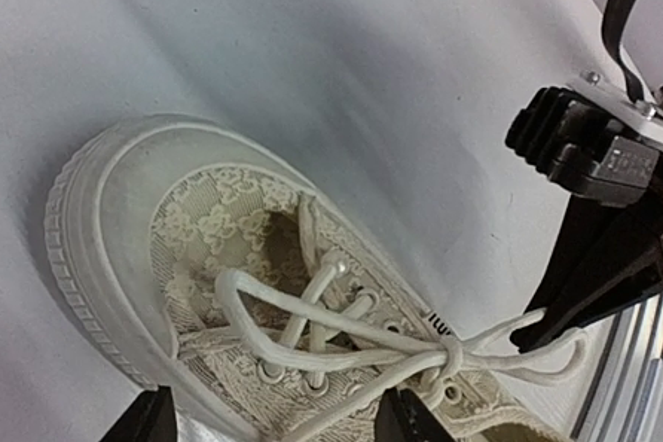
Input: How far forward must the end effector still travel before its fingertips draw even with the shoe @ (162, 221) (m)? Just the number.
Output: 0.062
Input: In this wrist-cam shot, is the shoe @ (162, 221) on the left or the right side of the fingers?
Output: left
